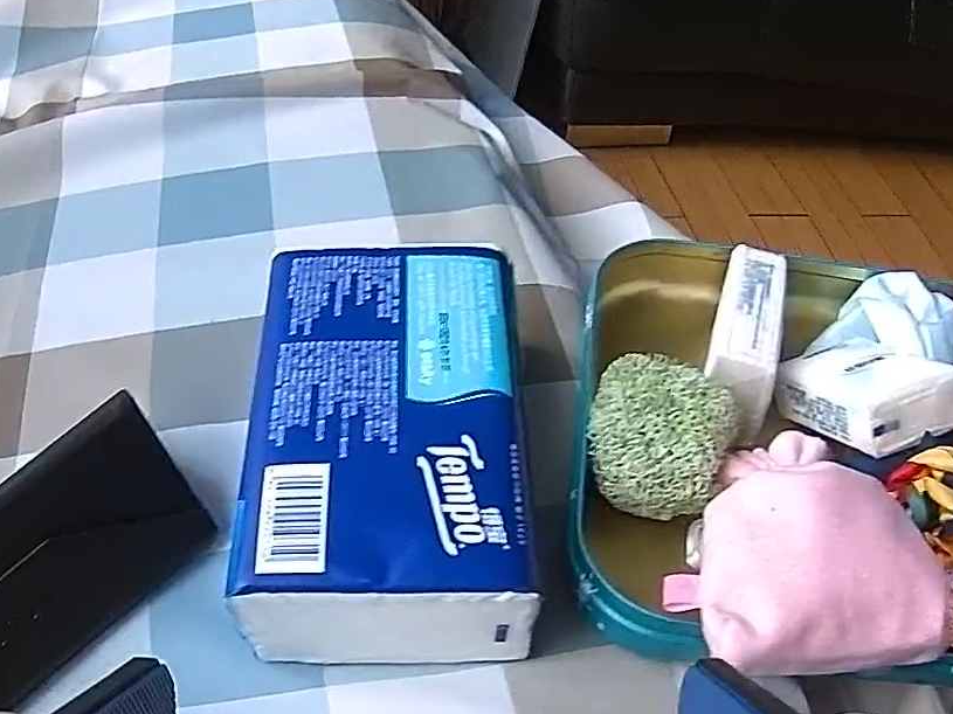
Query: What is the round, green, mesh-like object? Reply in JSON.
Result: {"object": "scrubber"}
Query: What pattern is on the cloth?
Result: The cloth has a checked pattern of blue, white and grey-brown squares.
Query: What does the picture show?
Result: A blue Tempo tissue pack sits on a checked cloth between a black object and a teal-rimmed tin holding a green scrubber, a pink fabric item and other small things.
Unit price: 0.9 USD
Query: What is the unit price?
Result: The unit price is 0.9 USD.
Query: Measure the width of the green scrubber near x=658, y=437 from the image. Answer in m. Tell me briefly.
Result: 0.052 m, roughly.
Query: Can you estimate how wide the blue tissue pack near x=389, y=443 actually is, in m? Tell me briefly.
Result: 0.093 m, roughly.
